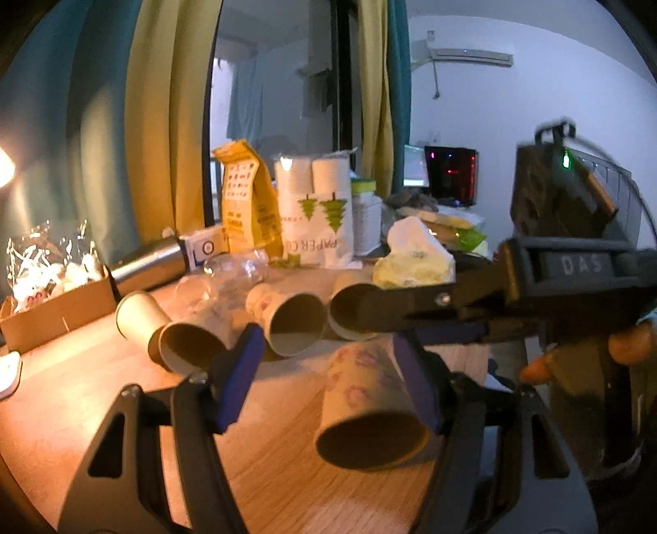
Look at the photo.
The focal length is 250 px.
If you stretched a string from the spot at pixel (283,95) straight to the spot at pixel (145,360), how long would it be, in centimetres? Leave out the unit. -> 169.3
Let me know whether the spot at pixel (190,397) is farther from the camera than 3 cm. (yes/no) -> Yes
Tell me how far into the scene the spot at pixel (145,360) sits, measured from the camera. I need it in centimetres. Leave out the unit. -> 22.9
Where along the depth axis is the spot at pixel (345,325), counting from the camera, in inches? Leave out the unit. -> 11.7
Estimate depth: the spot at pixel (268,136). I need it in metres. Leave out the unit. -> 1.408
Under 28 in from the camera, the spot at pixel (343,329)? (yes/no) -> Yes
